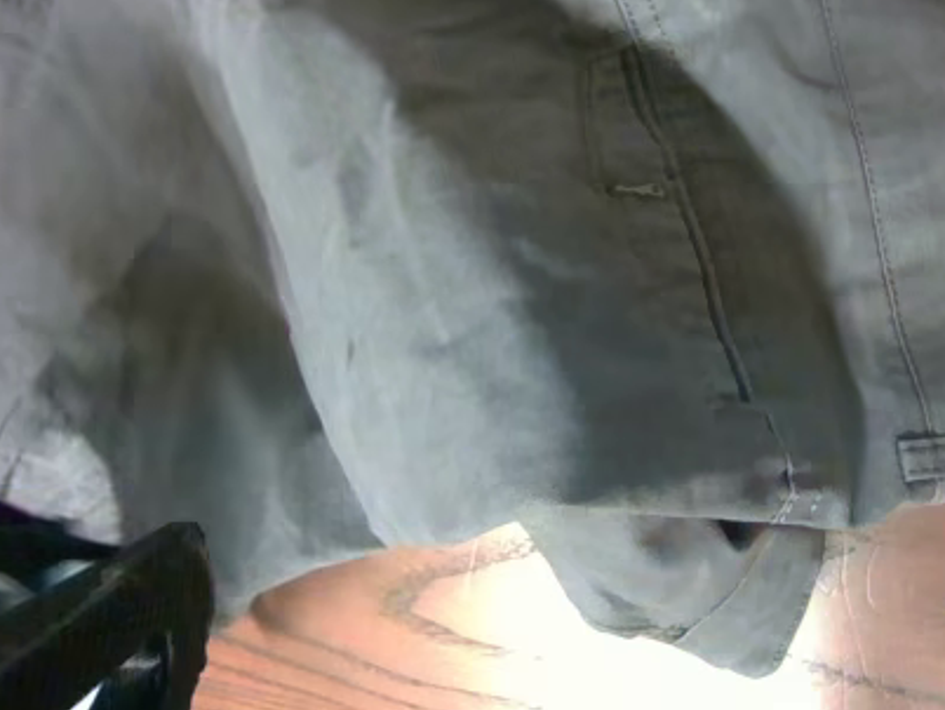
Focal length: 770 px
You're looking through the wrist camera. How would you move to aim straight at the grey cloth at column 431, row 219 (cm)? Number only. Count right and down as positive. -4, -1
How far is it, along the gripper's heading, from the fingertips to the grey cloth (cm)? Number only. 11
